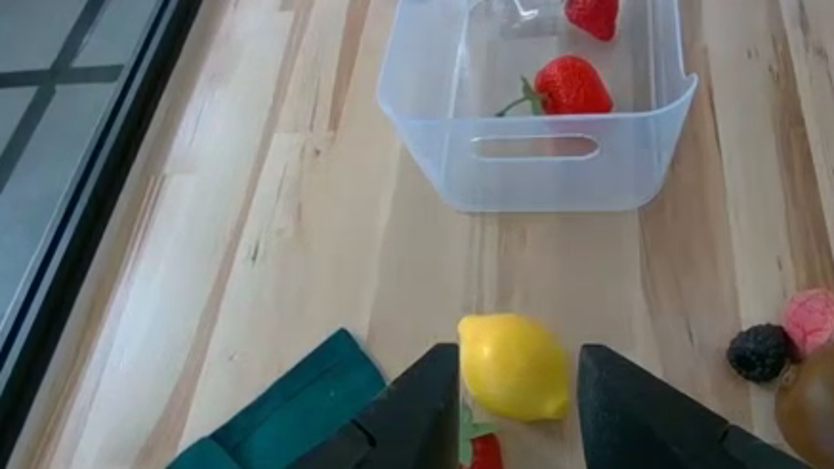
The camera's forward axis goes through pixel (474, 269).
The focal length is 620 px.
Input: Taking the point where the gripper's fingers meet when closed as the origin, give the x, y, z location of the lemon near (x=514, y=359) in millimeters along the camera axes, x right, y down, z forward.
Output: (7, 19, 152)
